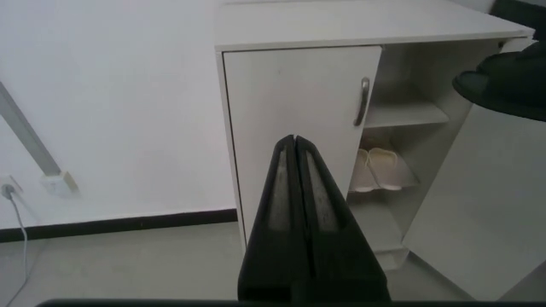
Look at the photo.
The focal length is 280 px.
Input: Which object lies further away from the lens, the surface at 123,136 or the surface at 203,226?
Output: The surface at 203,226 is farther.
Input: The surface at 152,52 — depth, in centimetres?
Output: It's about 61.1 cm away.
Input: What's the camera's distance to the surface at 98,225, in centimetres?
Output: 93.2 cm or so.
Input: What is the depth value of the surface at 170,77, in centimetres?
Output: Roughly 64.8 cm from the viewpoint.
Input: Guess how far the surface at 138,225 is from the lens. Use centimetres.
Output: 94.8 cm from the camera.
